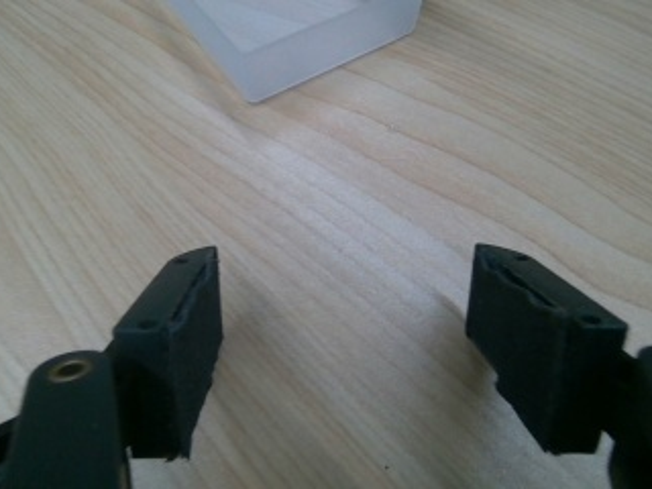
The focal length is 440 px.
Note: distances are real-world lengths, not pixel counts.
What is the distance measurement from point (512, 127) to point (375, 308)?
0.246ft

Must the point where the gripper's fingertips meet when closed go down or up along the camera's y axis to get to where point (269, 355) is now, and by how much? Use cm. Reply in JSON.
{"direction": "down", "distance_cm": 1.9}

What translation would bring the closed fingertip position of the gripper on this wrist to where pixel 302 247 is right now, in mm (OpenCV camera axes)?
(-10, -6, 4)

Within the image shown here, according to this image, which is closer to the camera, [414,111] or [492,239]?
[492,239]

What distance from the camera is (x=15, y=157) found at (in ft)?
0.421

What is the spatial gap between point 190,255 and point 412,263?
5.7 centimetres

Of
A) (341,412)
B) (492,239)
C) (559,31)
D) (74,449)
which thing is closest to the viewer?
(74,449)

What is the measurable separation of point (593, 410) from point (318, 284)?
0.207 feet

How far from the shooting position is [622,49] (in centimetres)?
15.7

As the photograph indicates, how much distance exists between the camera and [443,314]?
10.9cm

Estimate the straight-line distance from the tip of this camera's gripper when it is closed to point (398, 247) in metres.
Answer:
0.017

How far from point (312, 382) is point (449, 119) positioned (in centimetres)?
9.1

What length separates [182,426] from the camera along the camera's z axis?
6.4 cm

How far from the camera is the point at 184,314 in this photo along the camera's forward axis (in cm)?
6.6

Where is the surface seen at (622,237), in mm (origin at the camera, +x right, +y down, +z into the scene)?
(79, -2, 121)

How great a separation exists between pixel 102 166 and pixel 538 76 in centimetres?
14.2

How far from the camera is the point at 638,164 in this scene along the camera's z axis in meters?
0.133

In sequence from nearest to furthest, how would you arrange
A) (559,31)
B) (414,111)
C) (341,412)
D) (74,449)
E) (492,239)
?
(74,449) < (341,412) < (492,239) < (414,111) < (559,31)

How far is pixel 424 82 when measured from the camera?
14.7 centimetres

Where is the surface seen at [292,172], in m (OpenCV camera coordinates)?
(-0.010, -0.021, 0.128)

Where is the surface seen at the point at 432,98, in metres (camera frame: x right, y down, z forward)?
(0.034, -0.047, 0.144)

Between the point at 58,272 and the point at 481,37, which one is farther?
the point at 481,37

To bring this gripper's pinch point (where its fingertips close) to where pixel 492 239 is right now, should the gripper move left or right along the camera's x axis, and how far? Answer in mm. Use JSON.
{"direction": "right", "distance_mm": 40}

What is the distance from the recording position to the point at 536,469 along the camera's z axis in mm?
94

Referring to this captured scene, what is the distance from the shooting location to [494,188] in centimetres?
12.8

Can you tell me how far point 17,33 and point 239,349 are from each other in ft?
0.479
